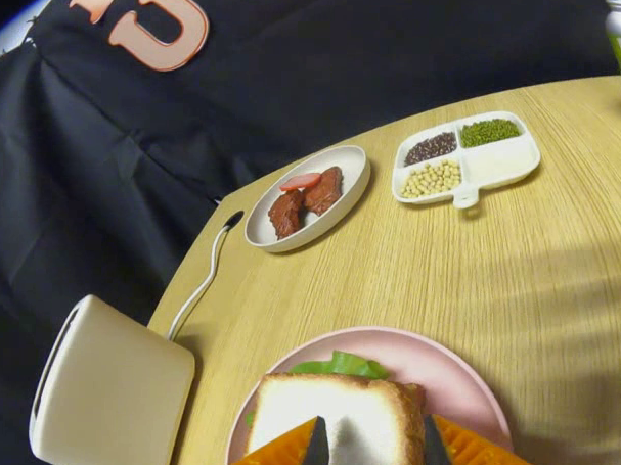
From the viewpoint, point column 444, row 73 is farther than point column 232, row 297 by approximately 8 cm.
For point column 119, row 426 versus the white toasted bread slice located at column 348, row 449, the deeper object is point column 119, row 426.
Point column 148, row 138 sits 96 cm from the camera.
